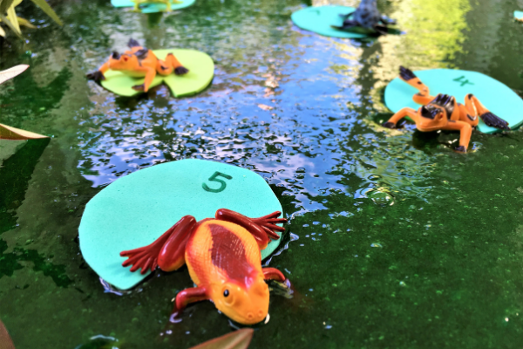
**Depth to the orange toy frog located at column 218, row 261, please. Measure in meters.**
Maybe 0.269 m.

